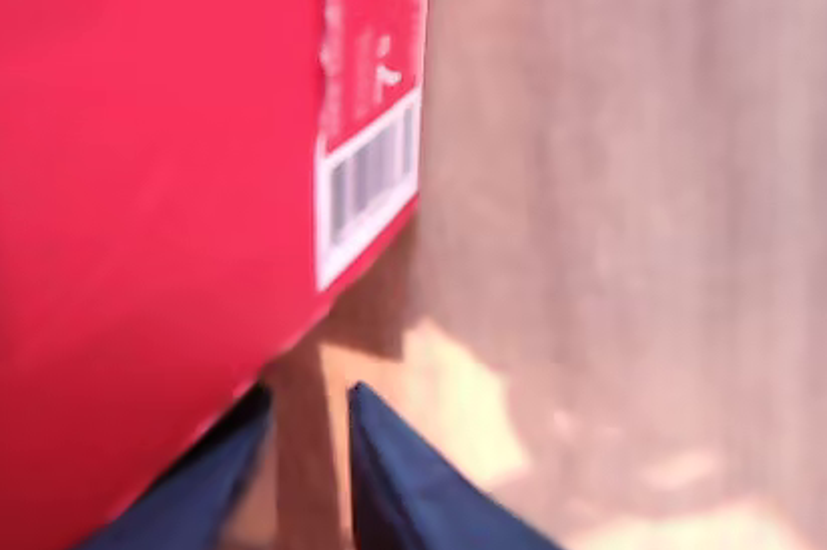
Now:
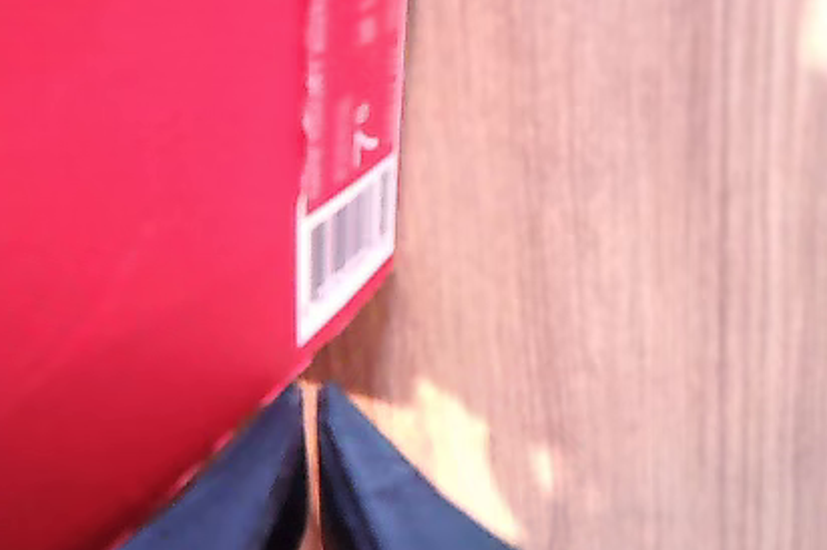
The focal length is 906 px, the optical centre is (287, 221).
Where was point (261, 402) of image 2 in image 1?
moved
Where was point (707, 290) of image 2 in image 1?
[717, 207]
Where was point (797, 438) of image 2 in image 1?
[810, 357]
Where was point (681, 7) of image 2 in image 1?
out of view
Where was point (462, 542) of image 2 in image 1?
on the gripper
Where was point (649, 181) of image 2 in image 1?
[657, 95]
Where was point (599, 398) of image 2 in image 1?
[606, 321]
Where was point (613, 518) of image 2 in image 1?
[621, 441]
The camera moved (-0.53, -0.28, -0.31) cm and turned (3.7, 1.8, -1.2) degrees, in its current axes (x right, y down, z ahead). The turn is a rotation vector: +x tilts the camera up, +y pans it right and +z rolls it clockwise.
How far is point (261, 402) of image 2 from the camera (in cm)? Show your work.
Same point in image 1: it moved, so can't triangulate
Depth by eye ≈ 12.3 cm
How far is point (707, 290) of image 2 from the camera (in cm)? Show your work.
Same point in image 1: (717, 207)
Lens distortion: small
With the camera's turn undone = (717, 207) rotated by (-3.7, -1.8, 1.2) degrees = (683, 274)
Shift in x = 683 − 707 = -24 px
Pixels from centre = 683 − 287 = 396 px
Depth = (focal length × move right − pixels from centre × move ahead) ÷ shift = (906 × (-0.53) − 396 × (-0.31)) ÷ (-24) = (-480.18 − (-122.76)) ÷ (-24) = -357.42 ÷ (-24) = 14.9 cm
